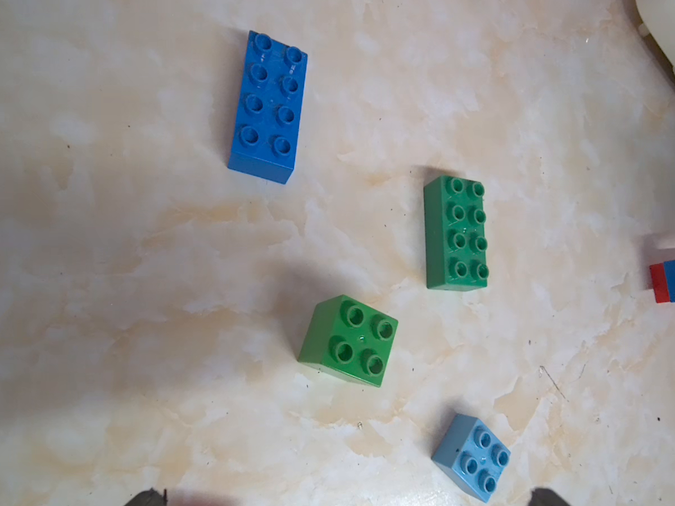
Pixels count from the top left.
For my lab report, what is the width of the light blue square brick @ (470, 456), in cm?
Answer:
3.7
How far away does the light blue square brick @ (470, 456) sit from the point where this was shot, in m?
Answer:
0.207
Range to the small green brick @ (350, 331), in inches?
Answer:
6.7
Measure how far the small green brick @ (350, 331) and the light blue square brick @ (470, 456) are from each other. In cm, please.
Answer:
10.2
